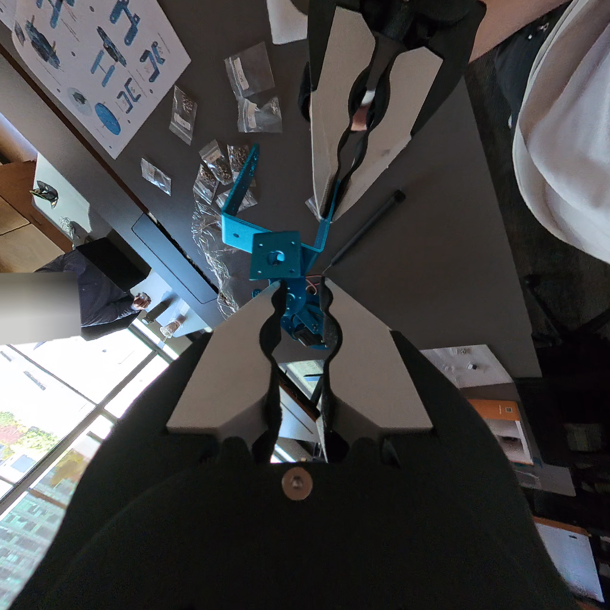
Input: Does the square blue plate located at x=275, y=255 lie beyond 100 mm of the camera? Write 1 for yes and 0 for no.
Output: 1
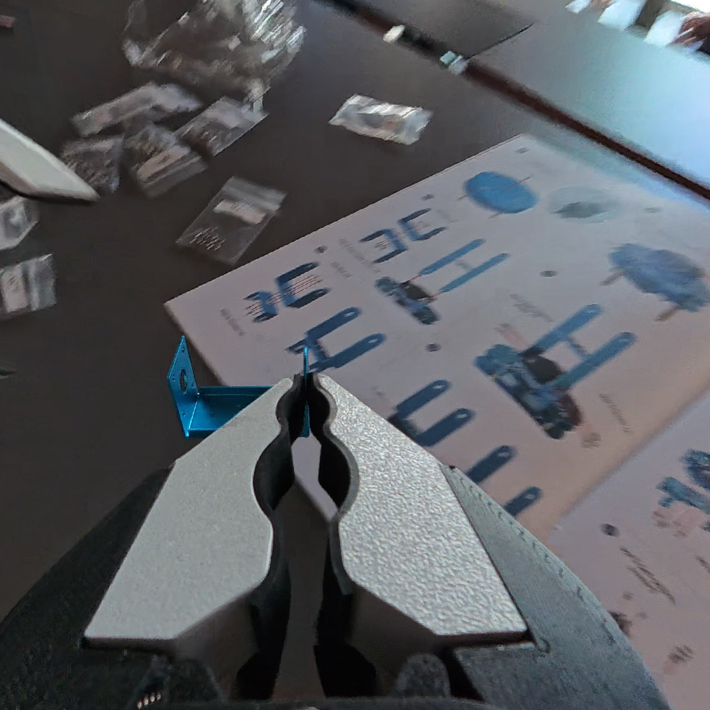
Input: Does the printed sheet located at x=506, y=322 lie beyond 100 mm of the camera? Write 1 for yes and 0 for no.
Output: 1
